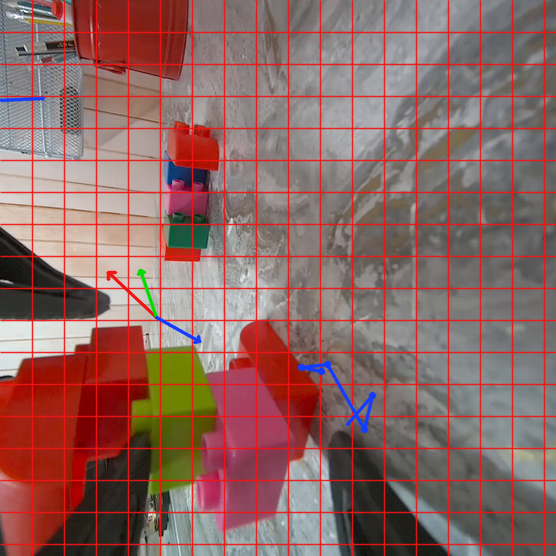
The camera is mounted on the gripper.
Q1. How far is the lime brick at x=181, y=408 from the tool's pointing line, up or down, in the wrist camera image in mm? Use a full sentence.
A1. In the wrist camera image, the vertical offset of the lime brick at x=181, y=408 from the gripper's pointing line is 14 mm up.

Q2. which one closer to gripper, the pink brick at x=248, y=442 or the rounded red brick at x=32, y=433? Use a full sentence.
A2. Relative to the fingertips, the closer of the pink brick at x=248, y=442 and the rounded red brick at x=32, y=433 is the pink brick.

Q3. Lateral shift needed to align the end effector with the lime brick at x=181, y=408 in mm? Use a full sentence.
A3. The lateral move that lines the hand up with the lime brick at x=181, y=408 is 19 mm to the left.

